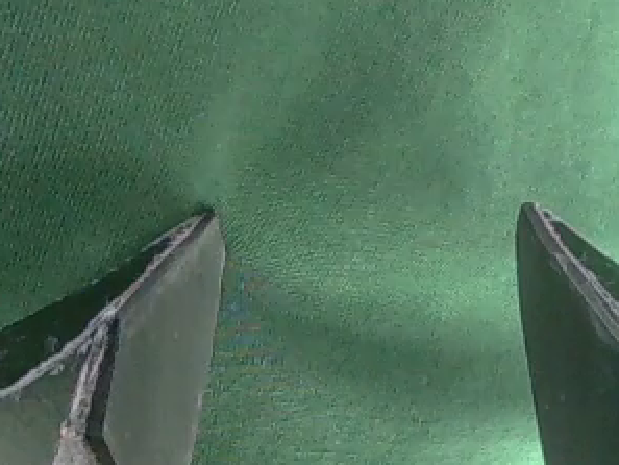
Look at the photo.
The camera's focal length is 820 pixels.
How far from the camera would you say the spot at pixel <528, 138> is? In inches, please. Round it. 7 inches
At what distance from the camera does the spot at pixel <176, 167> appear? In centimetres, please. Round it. 15 centimetres
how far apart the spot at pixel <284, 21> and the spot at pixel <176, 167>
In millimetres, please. 32 millimetres
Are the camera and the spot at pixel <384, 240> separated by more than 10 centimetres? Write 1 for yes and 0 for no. 1
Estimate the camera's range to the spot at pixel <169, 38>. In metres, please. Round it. 0.13 metres
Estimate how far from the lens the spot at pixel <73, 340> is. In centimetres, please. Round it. 9 centimetres
